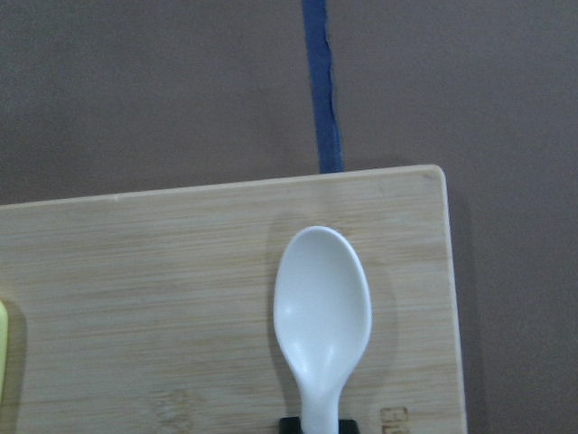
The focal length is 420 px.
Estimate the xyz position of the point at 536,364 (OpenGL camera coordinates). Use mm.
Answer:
(97, -57, -164)

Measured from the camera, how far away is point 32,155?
0.17 meters

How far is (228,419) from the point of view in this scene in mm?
150

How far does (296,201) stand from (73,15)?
0.12m

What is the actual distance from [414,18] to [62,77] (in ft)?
0.47

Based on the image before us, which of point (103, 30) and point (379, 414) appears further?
point (103, 30)

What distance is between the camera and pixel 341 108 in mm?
167

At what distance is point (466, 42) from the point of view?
0.17 m

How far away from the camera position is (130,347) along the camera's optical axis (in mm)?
151

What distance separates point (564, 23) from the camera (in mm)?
166

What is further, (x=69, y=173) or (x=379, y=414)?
(x=69, y=173)

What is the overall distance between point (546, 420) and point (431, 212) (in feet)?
0.32

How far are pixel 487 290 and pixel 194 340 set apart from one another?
114 mm

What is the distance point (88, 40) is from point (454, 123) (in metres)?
0.15

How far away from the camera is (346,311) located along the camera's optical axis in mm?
142

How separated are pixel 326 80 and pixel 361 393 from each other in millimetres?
119

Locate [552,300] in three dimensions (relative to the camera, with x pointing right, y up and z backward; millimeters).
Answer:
(103, -32, -164)

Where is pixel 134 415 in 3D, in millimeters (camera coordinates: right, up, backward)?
(-56, -70, -151)

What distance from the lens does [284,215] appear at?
0.495 ft

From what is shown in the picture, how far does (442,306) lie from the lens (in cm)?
14.9
